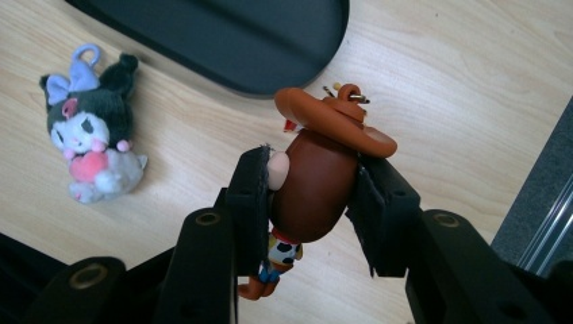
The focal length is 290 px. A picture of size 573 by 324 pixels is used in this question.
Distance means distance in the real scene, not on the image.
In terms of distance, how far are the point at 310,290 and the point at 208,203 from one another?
13.5cm

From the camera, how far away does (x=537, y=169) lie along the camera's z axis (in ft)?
3.21

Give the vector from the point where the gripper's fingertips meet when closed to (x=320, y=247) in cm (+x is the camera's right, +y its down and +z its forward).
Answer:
(2.6, 8.0, 18.3)

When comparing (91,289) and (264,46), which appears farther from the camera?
(264,46)

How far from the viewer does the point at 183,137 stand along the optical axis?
289 mm

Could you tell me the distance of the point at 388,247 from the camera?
0.08m

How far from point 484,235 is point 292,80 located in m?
0.25

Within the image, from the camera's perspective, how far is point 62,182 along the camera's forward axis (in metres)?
0.29

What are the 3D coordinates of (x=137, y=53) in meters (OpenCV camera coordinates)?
(-0.145, -0.106, 0.285)

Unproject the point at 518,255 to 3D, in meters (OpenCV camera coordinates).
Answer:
(0.806, 0.327, 1.011)

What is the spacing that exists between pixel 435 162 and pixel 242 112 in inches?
7.78

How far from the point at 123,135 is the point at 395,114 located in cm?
25.3

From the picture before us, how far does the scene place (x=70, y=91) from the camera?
0.25 metres

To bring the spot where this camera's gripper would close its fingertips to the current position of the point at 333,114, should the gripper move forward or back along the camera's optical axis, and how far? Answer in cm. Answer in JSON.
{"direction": "back", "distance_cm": 2.8}

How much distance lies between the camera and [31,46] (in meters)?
0.28

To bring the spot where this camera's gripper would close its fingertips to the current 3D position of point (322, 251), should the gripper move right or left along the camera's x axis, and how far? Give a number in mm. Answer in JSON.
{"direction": "right", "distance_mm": 28}

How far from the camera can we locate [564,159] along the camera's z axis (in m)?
0.98

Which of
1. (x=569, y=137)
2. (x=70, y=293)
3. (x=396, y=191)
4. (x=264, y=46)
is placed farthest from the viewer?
(x=569, y=137)

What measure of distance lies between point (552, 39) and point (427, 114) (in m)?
0.14

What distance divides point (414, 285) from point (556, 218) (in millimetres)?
1289

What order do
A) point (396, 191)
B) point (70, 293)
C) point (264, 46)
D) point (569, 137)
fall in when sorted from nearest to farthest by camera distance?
1. point (70, 293)
2. point (396, 191)
3. point (264, 46)
4. point (569, 137)

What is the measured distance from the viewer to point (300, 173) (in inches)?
3.54

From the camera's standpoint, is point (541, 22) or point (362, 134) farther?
point (541, 22)

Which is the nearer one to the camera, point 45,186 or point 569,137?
point 45,186

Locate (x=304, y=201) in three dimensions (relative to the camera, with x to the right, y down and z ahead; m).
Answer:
(0.006, 0.012, 0.089)

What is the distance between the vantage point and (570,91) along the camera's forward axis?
0.29 m

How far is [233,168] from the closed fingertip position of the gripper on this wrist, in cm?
18.9
